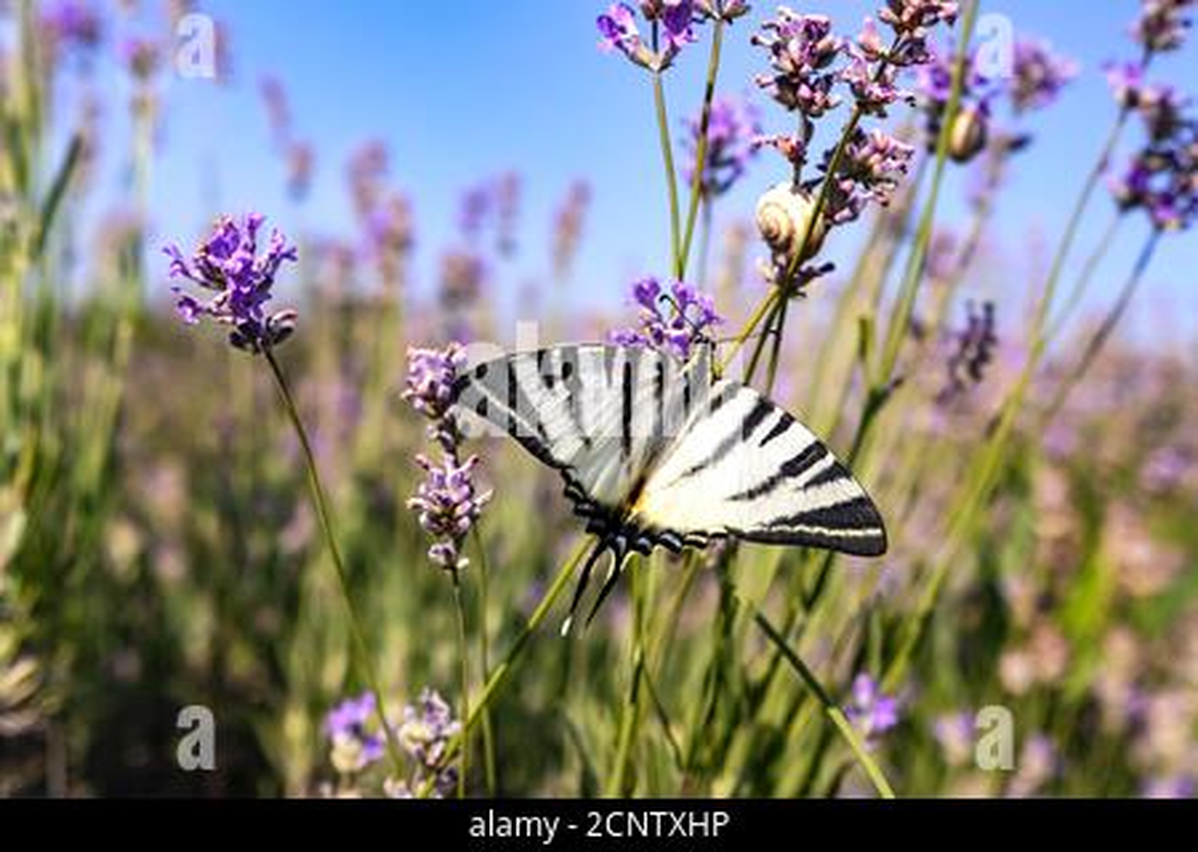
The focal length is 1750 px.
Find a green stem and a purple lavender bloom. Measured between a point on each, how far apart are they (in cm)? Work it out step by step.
Green stem: pixel (339, 563), depth ≈ 25.9 cm
Purple lavender bloom: pixel (235, 283), depth ≈ 24.6 cm
Difference in the image plane ≈ 4.2 cm
Depth difference = 25.9 − 24.6 = 1.3 cm
Total distance = √(difference in the image plane² + depth difference²) = √(4.2² + 1.3²) = 4.4 cm
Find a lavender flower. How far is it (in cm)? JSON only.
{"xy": [453, 475], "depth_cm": 25.6}
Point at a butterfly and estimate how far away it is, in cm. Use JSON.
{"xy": [672, 453], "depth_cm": 26.6}
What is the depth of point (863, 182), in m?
0.255
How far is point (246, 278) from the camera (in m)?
0.247
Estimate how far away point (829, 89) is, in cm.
25.2
